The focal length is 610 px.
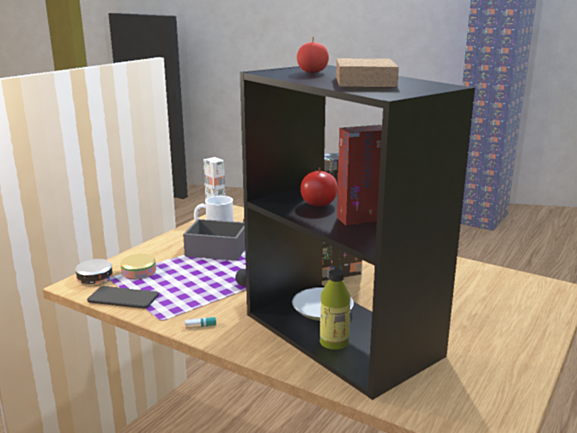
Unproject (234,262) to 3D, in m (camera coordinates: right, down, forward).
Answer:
(-0.140, 0.121, 1.620)

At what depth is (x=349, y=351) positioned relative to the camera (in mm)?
1210

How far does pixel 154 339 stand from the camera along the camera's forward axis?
4.326 ft

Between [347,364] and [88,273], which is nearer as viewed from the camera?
[347,364]

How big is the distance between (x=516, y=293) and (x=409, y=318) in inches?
19.52

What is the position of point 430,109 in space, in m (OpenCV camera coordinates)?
(0.225, -0.169, 0.964)

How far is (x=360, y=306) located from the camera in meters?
1.380

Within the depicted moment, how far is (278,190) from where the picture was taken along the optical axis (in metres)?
1.309

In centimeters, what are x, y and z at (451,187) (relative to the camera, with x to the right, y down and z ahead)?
(28.3, -5.0, 105.9)

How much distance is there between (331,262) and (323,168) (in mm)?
261

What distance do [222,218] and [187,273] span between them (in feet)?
0.773

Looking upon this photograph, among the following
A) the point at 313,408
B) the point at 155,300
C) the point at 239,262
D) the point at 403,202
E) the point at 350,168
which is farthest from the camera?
the point at 313,408

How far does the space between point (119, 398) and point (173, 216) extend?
0.658 meters

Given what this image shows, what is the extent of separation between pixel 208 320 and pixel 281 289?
0.599 feet

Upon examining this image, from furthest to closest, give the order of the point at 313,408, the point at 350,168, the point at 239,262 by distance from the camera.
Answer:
the point at 313,408 → the point at 239,262 → the point at 350,168

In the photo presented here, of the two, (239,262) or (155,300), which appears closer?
(155,300)

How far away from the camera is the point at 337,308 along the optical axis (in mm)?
1186

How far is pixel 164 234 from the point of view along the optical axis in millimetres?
1804

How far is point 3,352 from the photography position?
1738 millimetres

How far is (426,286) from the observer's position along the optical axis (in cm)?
109.6

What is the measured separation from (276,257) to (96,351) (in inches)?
38.12

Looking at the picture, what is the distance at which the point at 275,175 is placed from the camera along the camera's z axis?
1292mm

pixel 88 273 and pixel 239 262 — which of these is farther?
pixel 239 262
